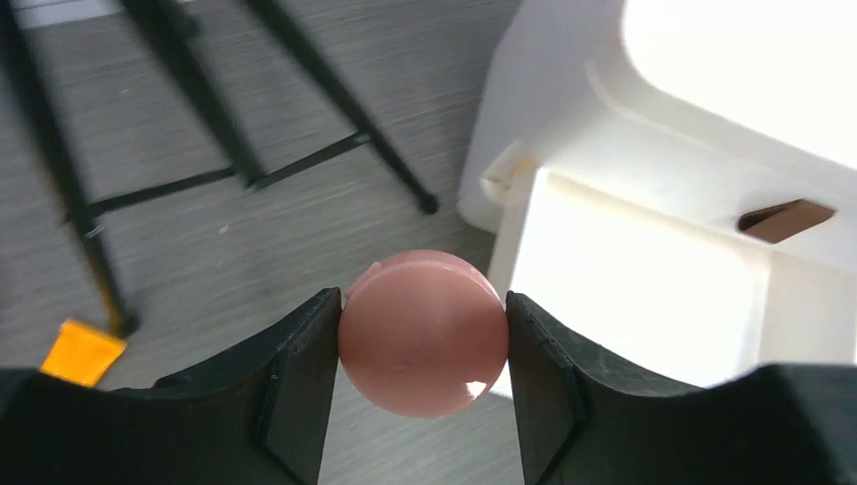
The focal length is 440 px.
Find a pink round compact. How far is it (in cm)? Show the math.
Pixel: (423, 327)
Opposite edges: (423, 251), (423, 416)
Apparent size = 416 - 251 = 165 px
Actual size ≈ 5.2 cm
Distance = focal length * actual size / apparent size = 440 * 5.2 / 165 = 13.9 cm
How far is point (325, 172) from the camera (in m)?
0.383
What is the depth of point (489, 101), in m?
0.383
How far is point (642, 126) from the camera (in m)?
0.186
